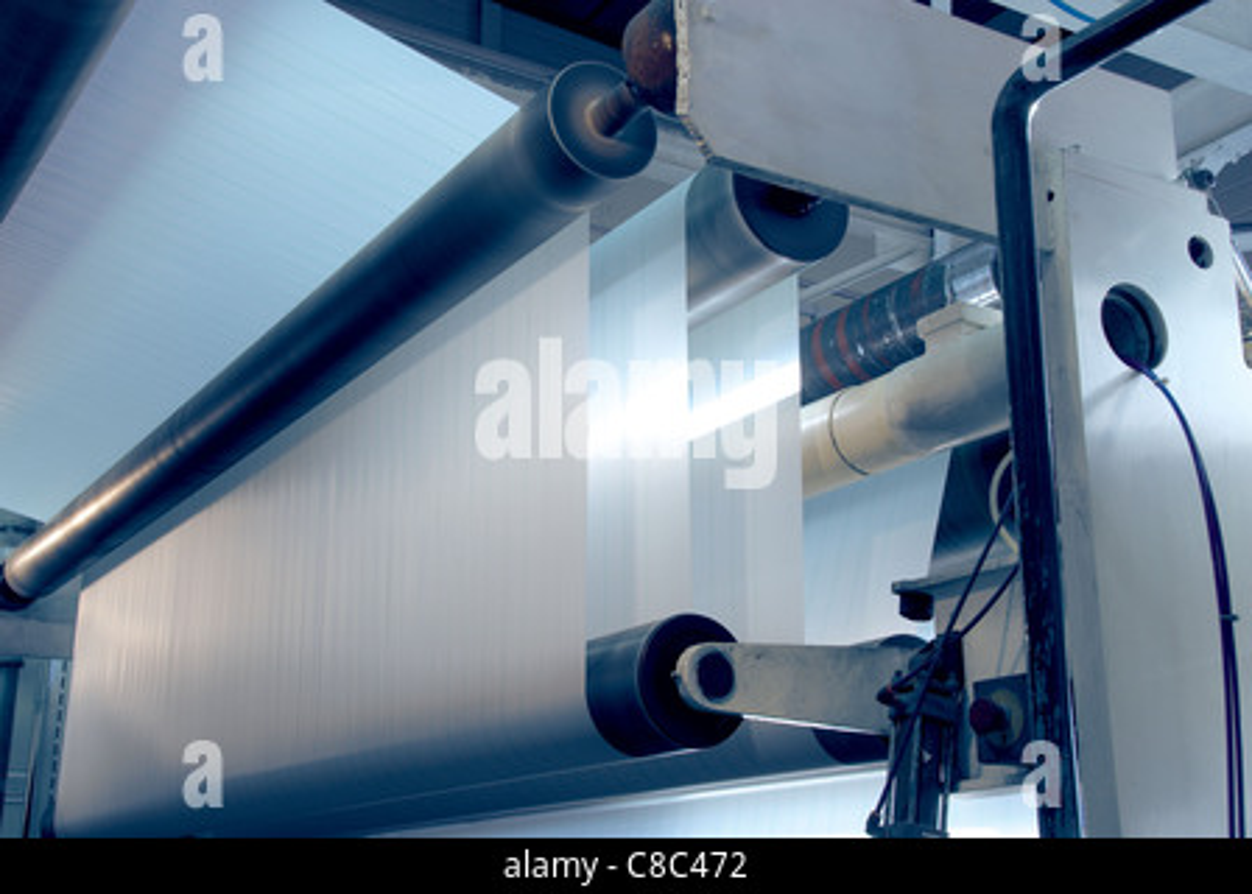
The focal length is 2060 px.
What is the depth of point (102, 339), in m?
3.329
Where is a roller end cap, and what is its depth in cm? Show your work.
Position in the image: (652, 688)
Edge pixels: (641, 627), (663, 752)
Span in pixels = √((663 − 641)² + (752 − 627)²) = 127 px
Physical span ≈ 14.7 cm
Depth = focal length × physical span / span in pixels = 2060 × 14.7 / 127 = 238.4 cm
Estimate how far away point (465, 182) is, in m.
2.528
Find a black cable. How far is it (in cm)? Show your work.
Position in the image: (1222, 618)
Edge pixels: (1155, 372), (1245, 831)
Span in pixels = √((1245 − 1155)² + (831 − 372)²) = 468 px
Physical span ≈ 47.4 cm
Depth = focal length × physical span / span in pixels = 2060 × 47.4 / 468 = 208.6 cm
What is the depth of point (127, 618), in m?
3.888
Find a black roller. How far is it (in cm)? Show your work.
Position in the image: (750, 236)
Edge pixels: (688, 264), (845, 205)
Span in pixels = √((845 − 688)² + (264 − 205)²) = 168 px
Physical span ≈ 20.1 cm
Depth = focal length × physical span / span in pixels = 2060 × 20.1 / 168 = 246.5 cm
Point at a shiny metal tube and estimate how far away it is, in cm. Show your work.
Position in the image: (906, 414)
Edge pixels: (803, 462), (1004, 361)
Span in pixels = √((1004 − 803)² + (462 − 361)²) = 225 px
Physical span ≈ 29.8 cm
Depth = focal length × physical span / span in pixels = 2060 × 29.8 / 225 = 272.8 cm
